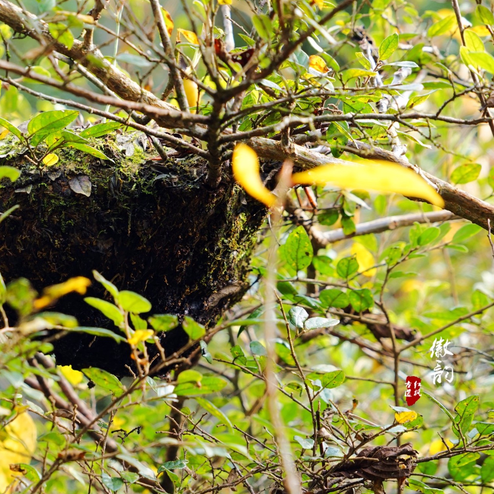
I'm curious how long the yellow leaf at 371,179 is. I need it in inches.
~3.0 in.
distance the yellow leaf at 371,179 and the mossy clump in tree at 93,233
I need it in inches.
~8.3 in.
